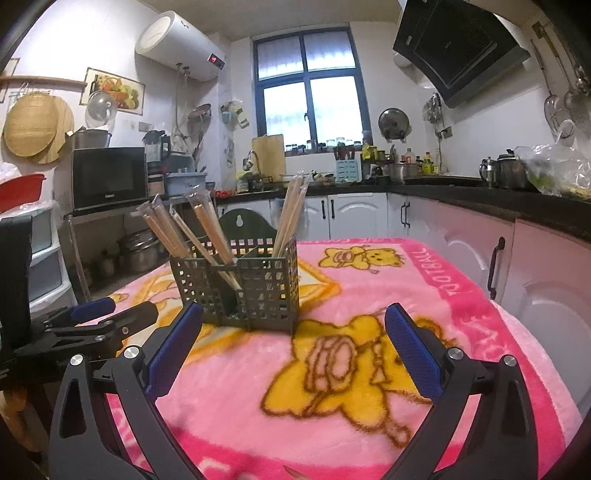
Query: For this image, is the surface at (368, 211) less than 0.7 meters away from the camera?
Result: Nope.
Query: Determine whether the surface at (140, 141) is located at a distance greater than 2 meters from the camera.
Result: Nope.
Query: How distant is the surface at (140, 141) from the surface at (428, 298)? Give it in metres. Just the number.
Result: 1.80
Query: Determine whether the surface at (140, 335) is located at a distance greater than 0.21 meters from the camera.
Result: Yep.
